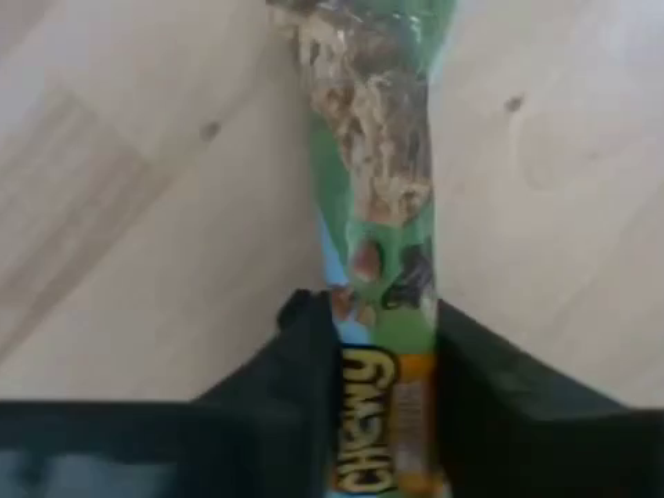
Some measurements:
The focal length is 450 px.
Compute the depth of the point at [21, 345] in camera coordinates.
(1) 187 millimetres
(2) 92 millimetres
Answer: 2
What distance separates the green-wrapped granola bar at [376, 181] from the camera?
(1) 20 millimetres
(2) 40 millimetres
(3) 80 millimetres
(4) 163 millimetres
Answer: 3
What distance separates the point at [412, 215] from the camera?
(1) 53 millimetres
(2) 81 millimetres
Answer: 2
